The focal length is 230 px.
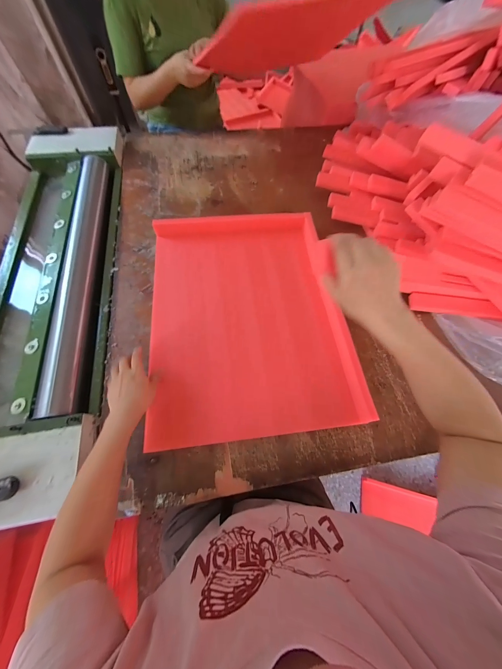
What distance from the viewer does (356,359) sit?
50.0cm

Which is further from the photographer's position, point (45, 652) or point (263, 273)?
point (263, 273)

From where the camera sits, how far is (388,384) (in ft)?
1.75

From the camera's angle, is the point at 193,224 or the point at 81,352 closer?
the point at 81,352

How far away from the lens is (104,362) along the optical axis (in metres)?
0.53

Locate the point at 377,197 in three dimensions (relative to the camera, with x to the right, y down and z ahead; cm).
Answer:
(37.8, -41.1, 70.3)

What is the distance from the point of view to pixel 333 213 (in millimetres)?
707

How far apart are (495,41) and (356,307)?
1.00 m

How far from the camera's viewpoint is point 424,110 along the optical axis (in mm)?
787

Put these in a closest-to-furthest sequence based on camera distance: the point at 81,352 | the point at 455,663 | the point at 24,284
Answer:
the point at 455,663, the point at 81,352, the point at 24,284

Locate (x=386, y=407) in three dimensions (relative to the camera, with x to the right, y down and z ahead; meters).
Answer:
(0.296, 0.160, 0.514)

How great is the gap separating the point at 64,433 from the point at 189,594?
355 millimetres

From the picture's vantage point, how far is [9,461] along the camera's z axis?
40.2 centimetres

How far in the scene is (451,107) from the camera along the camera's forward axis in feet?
2.33

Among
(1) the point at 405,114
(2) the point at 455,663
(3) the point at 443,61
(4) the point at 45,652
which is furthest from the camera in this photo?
(1) the point at 405,114

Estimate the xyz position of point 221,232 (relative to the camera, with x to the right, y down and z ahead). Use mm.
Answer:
(-87, -303, 693)

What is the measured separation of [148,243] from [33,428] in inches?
20.23

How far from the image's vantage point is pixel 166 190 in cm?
77.8

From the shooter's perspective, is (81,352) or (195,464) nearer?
(195,464)

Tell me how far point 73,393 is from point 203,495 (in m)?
0.34

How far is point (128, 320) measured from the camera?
57.4 cm

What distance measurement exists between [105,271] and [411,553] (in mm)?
784

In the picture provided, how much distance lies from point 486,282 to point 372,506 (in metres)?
1.05
